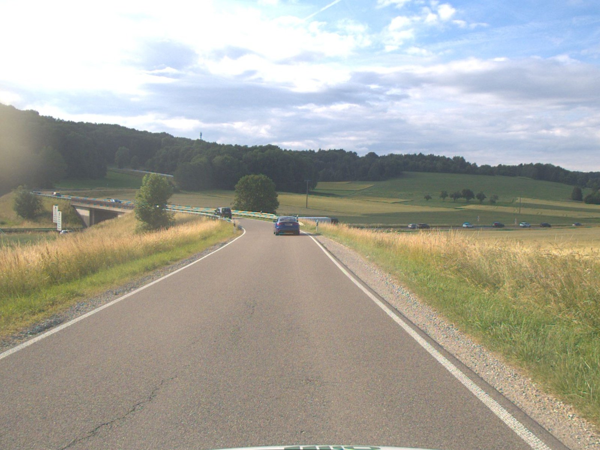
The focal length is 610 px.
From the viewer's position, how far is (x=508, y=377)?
6.17 metres

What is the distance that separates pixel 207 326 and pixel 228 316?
0.95 m

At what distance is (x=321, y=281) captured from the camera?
50.4 ft

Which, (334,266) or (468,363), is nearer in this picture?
(468,363)

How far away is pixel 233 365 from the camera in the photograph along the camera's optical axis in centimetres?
645

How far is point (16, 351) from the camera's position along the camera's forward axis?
7.00 metres

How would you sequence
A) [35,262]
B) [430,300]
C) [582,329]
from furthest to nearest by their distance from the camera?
[35,262] → [430,300] → [582,329]

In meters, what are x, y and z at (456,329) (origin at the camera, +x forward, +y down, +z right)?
(8.88, 1.46, 2.29)

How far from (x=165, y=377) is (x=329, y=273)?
37.7 ft

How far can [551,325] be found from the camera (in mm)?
8827

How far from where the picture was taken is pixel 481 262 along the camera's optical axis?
15204 millimetres

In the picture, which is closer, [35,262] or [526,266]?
[526,266]

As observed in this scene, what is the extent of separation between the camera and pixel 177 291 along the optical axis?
12986 mm

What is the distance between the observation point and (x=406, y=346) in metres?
7.46

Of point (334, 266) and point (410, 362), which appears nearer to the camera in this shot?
point (410, 362)

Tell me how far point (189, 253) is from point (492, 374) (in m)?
20.0

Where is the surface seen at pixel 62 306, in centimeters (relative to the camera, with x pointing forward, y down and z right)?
(1046, 135, -410)

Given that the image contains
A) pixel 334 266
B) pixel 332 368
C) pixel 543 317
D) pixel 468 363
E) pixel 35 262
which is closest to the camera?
pixel 332 368

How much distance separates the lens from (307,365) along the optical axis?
6.50 metres

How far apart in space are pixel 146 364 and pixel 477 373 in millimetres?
3456

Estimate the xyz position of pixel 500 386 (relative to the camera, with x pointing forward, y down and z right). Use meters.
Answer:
(5.83, 1.48, 1.93)

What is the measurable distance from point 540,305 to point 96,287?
354 inches

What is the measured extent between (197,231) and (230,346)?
99.5 feet
